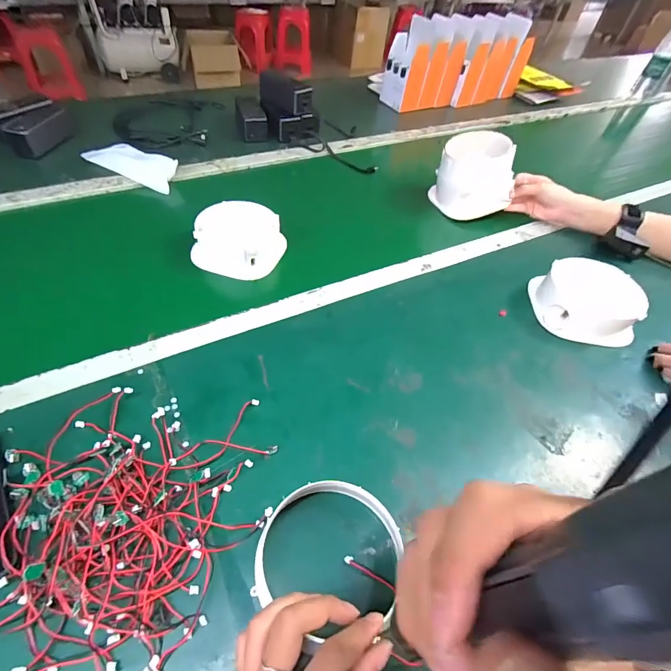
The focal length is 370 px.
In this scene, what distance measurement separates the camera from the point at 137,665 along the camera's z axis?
24.8 centimetres

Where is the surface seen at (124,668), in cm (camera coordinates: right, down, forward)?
(-15.5, 24.6, 24.6)

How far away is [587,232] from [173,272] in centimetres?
83.7

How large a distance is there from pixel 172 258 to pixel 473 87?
0.95m

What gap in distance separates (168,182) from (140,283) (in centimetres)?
24.9

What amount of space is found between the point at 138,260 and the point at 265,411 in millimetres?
575

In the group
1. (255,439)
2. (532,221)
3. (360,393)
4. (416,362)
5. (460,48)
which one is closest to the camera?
(255,439)

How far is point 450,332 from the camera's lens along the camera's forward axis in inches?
20.02

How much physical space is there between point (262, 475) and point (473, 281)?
0.44 meters

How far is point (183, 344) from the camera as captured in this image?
450 mm

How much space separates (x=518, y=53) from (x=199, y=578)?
4.661 ft

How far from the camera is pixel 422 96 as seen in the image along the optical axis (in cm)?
104.0

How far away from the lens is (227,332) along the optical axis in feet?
1.55

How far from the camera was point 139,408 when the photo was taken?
0.38 m

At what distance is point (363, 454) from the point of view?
1.237ft

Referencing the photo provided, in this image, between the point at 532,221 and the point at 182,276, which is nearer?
the point at 532,221

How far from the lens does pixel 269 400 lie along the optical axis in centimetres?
41.1

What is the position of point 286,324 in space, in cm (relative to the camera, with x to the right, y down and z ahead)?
(-6.8, -1.2, 49.0)

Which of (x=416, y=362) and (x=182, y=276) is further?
(x=182, y=276)

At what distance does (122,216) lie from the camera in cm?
69.7

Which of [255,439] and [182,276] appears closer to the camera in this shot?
[255,439]

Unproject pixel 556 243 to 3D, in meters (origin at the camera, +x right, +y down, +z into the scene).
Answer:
(0.399, -0.163, 0.704)

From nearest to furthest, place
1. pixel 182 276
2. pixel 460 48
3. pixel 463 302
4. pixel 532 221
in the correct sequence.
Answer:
pixel 463 302, pixel 532 221, pixel 182 276, pixel 460 48
